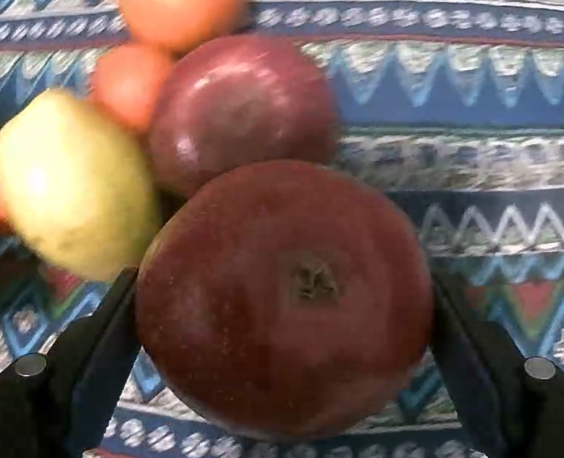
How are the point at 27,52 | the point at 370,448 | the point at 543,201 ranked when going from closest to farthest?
1. the point at 370,448
2. the point at 543,201
3. the point at 27,52

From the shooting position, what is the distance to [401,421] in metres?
0.162

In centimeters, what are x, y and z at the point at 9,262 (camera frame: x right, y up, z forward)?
(-13.8, -2.2, 19.8)

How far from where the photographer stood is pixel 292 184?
0.090 m

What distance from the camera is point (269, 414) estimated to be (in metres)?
0.083

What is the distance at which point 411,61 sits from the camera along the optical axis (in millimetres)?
201

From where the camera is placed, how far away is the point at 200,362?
0.273 ft

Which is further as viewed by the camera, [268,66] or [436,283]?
[268,66]

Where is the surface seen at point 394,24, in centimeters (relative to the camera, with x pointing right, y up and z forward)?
(5.8, 10.3, 20.5)

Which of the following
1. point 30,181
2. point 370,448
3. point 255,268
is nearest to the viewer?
point 255,268

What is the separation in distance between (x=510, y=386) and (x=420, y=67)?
6.76 inches

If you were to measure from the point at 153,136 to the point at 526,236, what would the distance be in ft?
0.529

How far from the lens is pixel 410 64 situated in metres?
0.201

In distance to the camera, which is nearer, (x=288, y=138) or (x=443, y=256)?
(x=288, y=138)

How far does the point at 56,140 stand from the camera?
0.443ft

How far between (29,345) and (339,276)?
0.177 m

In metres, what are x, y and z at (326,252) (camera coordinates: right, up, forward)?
(0.008, -0.004, 0.082)

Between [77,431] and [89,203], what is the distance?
0.091 m

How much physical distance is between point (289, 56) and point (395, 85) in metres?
0.074

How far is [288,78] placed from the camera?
0.145m

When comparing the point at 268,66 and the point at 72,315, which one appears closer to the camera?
the point at 268,66

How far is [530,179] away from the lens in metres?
0.183

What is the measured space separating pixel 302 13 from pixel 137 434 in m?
0.216
